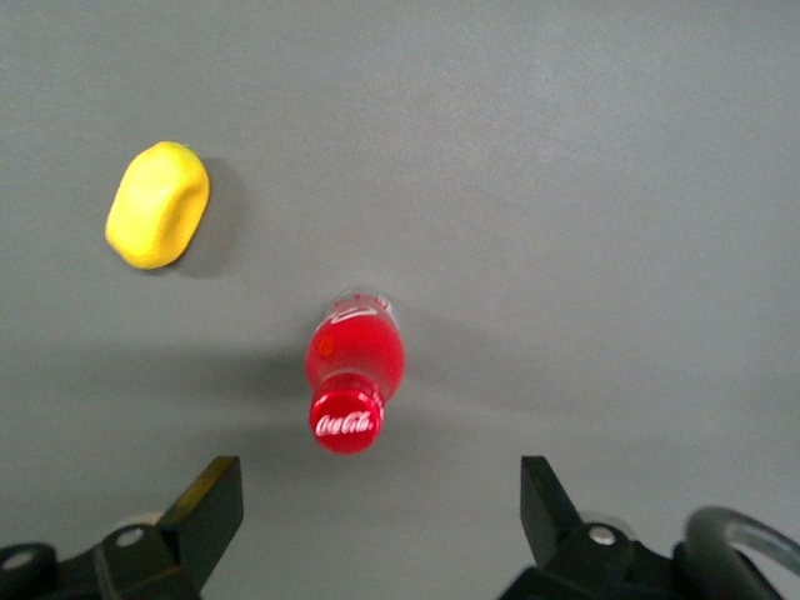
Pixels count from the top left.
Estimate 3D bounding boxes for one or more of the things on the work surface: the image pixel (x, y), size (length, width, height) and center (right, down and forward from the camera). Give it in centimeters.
1. red Coca-Cola bottle: [355, 361], [4.5, 3.8, 18.2], [-2.3, 2.2, 26.0] cm
2. yellow lemon: [161, 199], [7.8, 4.3, 4.5], [-15.0, -6.0, 30.7] cm

